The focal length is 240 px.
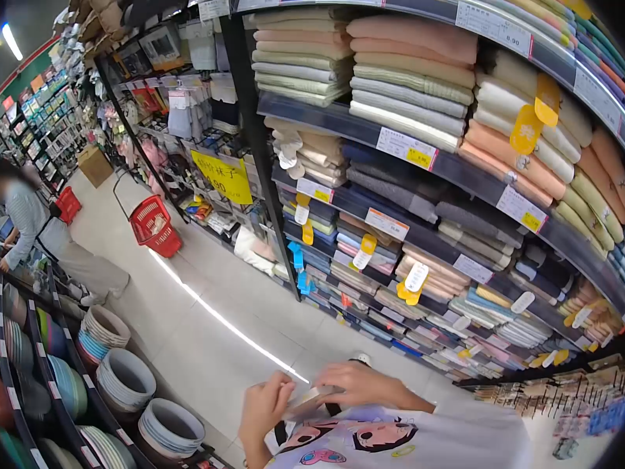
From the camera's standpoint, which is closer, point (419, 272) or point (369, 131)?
point (369, 131)

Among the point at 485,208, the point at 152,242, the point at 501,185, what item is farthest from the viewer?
the point at 152,242

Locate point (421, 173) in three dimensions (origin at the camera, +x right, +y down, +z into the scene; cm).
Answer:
(18.2, -10.1, 36.3)

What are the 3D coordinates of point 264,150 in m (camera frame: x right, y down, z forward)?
(-0.116, -0.205, 0.556)

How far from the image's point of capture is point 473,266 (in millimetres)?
428

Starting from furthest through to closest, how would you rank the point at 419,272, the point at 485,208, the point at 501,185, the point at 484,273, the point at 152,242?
the point at 152,242 → the point at 419,272 → the point at 484,273 → the point at 485,208 → the point at 501,185

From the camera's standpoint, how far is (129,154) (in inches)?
51.93

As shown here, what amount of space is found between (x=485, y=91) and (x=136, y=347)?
1.937m

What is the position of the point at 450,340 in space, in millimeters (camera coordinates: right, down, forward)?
(533, 404, 752)

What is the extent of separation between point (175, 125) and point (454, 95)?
2.756 feet

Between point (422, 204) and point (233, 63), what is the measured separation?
0.452 meters

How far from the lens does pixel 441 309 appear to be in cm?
63.7

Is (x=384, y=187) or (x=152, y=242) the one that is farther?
(x=152, y=242)

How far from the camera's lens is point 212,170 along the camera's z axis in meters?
0.866

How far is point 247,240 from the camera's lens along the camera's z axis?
54.46 inches

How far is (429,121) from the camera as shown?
0.301 m

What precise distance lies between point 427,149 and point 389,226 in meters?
0.212

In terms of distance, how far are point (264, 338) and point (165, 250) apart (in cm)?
119.0

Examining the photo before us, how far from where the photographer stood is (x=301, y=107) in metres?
0.402

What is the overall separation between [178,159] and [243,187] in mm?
831

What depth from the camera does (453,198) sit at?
37.2 cm

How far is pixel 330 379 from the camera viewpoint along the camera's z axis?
1.078ft
